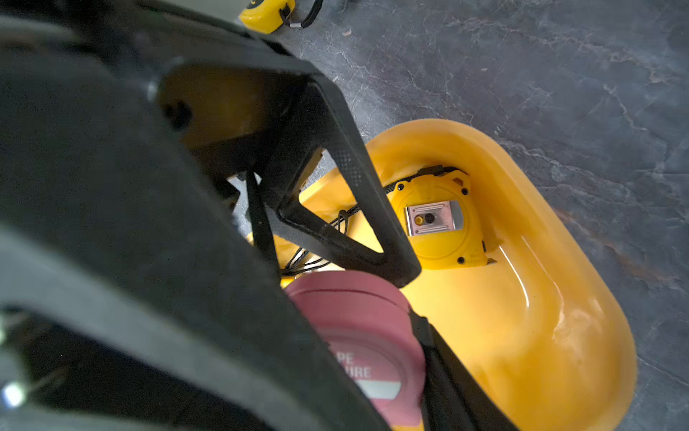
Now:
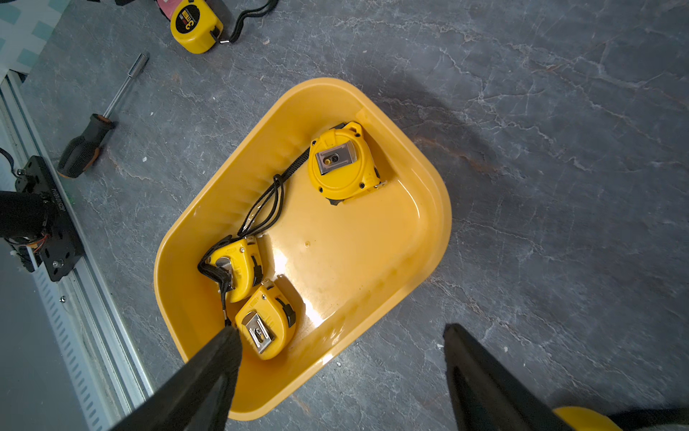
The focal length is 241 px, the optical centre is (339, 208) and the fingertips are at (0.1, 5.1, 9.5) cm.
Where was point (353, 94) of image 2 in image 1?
[482, 148]
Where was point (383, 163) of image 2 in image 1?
[487, 230]
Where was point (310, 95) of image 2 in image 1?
[414, 135]
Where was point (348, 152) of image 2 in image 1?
[450, 214]
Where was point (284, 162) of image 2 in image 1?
[353, 197]
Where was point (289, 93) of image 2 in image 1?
[390, 132]
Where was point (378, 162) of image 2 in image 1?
[485, 231]
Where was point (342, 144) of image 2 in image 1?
[442, 201]
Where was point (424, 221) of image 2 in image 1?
[536, 320]
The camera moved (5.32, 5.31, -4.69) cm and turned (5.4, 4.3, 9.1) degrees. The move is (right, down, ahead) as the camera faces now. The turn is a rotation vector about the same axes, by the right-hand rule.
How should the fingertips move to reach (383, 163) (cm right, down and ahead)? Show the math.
Same point in image 1: (487, 230)
Lens distortion: small
Corrected for the turn = (487, 230) rotated by (-5.4, -4.3, -9.1) degrees = (468, 230)
Disparity in x = 468 - 383 = 85 px
Pixels from centre = 468 - 339 = 129 px
Depth = (focal length × move right - pixels from centre × move ahead) / disparity = (241 × 5.32 - 129 × (-4.69)) / 85 = (1282.12 - (-605.01)) / 85 = 1887.13 / 85 = 22.2 cm
Right of the camera ≈ 4.0 cm
Down from the camera ≈ -3.8 cm
From the fingertips = (right, down, depth) - fingertips = (4.0, -3.8, 22.2) - (0.1, 5.1, 9.5) = (3.9, -8.9, 12.7) cm
Between the fingers? no
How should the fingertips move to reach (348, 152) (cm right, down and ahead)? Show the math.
Same point in image 1: (450, 214)
Lens distortion: small
Corrected for the turn = (450, 214) rotated by (-5.4, -4.3, -9.1) degrees = (430, 220)
Disparity in x = 430 - 348 = 82 px
Pixels from centre = 430 - 339 = 91 px
Depth = (focal length × move right - pixels from centre × move ahead) / disparity = (241 × 5.32 - 91 × (-4.69)) / 82 = (1282.12 - (-426.79)) / 82 = 1708.91 / 82 = 20.8 cm
Right of the camera ≈ 0.8 cm
Down from the camera ≈ -4.6 cm
From the fingertips = (right, down, depth) - fingertips = (0.8, -4.6, 20.8) - (0.1, 5.1, 9.5) = (0.7, -9.7, 11.3) cm
Between the fingers? no
